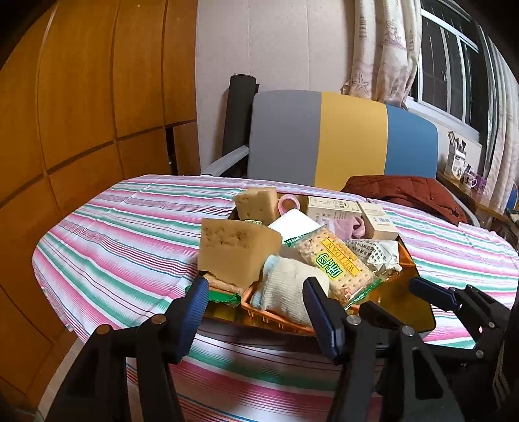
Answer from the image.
check: width of the tan sponge at 235,248 < 3 cm? Write 1 for yes and 0 for no.
=> 0
Tell me the distance between the camera and the cloth at 424,194. Give it in cm.
=> 46.0
What's the camera depth reading for the cream knitted glove at 282,298? Give it in cm.
=> 17.4
Compute the depth of the tan sponge at 235,248 in camera coordinates. Give it in cm.
=> 19.4
